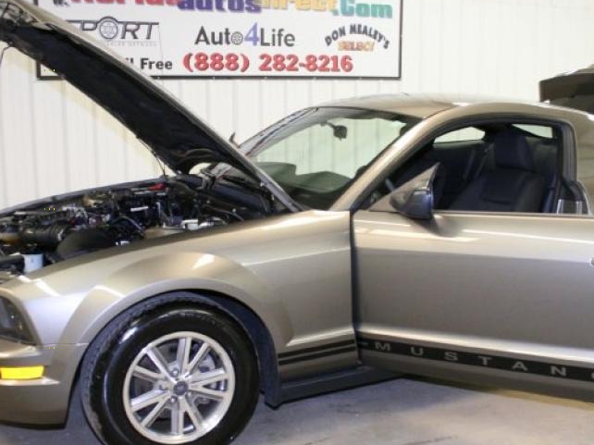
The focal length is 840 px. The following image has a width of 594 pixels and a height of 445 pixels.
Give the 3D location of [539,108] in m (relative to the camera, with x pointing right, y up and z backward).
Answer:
(1.27, 0.59, -4.35)

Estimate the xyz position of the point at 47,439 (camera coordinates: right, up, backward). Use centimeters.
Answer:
(-109, -95, -371)

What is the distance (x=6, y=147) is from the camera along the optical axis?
26.6ft

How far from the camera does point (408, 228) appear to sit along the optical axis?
3.52 metres

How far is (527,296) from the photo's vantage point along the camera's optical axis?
11.0 ft

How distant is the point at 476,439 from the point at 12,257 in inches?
83.4

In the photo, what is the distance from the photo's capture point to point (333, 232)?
3547mm

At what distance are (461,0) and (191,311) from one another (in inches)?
315

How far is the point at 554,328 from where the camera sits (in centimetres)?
334

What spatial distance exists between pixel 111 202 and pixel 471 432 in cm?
207

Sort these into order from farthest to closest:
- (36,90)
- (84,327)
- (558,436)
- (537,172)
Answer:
(36,90)
(537,172)
(558,436)
(84,327)

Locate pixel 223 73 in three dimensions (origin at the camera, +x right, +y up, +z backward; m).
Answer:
(-0.77, 1.55, -8.86)

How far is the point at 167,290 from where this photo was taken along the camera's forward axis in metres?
3.23

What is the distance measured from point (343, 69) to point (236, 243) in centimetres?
648

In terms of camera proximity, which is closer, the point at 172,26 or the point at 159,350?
the point at 159,350

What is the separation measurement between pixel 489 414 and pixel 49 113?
5727 millimetres

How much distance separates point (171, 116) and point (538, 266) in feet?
5.48

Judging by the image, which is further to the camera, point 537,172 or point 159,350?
point 537,172

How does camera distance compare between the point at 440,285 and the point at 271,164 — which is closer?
the point at 440,285

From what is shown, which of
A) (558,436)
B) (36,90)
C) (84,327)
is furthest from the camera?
(36,90)

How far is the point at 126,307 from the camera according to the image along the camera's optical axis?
3.18 meters

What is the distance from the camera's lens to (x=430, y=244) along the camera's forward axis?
3445 millimetres

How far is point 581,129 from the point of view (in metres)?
4.66
